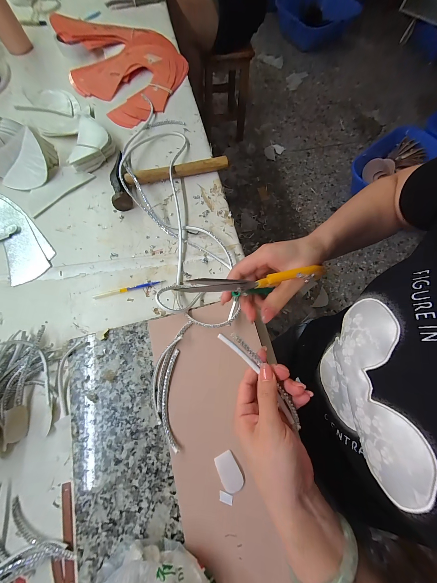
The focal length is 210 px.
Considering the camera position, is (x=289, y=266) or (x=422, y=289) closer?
(x=422, y=289)

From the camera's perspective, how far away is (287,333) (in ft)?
1.57

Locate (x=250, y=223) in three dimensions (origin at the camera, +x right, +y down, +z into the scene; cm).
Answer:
(18.9, -40.0, 124.7)

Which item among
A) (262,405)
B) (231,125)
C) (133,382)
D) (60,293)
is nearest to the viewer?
(262,405)

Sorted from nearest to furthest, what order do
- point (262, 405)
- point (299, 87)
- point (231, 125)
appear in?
point (262, 405), point (231, 125), point (299, 87)

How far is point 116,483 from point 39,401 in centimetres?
16.6

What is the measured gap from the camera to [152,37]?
575 mm

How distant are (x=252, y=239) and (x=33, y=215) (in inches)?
38.87

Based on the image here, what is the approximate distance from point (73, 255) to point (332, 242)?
0.43 m

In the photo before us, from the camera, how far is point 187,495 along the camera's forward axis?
0.26m

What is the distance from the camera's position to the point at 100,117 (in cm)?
49.5

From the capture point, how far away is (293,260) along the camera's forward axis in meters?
0.24

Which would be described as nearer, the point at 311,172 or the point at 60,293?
the point at 60,293

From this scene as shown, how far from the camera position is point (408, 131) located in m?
1.33

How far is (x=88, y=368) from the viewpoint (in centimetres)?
30.4

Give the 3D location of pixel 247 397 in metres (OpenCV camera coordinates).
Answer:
(0.032, 0.118, 0.235)

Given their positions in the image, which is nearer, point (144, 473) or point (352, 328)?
point (352, 328)

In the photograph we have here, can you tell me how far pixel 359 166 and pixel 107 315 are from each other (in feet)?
5.32

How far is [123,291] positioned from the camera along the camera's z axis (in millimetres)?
362

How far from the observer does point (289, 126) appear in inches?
60.84

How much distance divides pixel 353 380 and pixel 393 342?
52 mm

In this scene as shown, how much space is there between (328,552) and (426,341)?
7.49 inches

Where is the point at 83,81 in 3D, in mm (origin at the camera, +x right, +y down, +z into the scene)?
(-326, -506, 511)
